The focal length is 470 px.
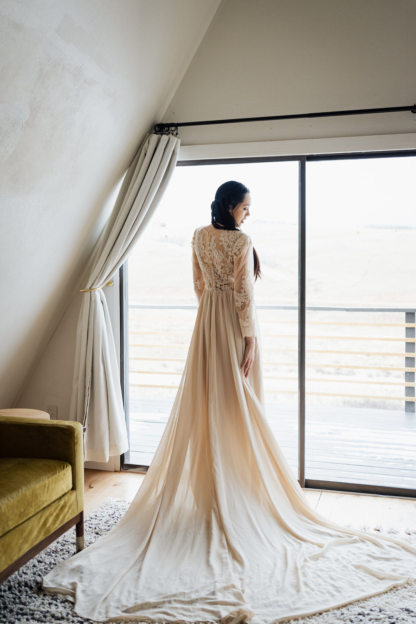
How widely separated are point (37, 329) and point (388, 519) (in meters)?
2.39

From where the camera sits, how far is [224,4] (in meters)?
2.96

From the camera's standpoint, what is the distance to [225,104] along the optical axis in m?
2.99

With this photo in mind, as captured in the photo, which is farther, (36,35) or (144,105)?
(144,105)

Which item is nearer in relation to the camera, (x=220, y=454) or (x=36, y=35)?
(x=36, y=35)

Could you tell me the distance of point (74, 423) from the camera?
7.14 ft

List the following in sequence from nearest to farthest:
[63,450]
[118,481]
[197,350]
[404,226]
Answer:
1. [63,450]
2. [197,350]
3. [118,481]
4. [404,226]

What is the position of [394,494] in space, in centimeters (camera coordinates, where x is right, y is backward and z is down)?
(114, -287, 112)

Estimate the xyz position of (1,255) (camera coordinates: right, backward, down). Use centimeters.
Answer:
(-104, -237, -29)

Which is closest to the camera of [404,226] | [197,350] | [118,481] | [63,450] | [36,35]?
[36,35]

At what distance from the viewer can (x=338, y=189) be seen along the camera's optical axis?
144 inches

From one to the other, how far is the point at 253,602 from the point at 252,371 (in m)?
1.08

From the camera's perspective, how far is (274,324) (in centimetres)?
430

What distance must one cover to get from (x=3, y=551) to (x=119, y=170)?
222 centimetres

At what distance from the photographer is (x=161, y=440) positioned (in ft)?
7.98

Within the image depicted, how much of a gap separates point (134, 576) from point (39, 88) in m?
2.03

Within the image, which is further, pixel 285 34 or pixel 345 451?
pixel 345 451

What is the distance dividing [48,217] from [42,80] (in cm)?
76

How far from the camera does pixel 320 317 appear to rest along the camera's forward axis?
4.42 meters

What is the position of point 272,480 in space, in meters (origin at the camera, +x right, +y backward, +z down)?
(0.32, -2.35, 0.85)

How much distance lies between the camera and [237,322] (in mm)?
2445

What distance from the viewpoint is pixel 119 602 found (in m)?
1.74

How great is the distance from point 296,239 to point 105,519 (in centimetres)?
242
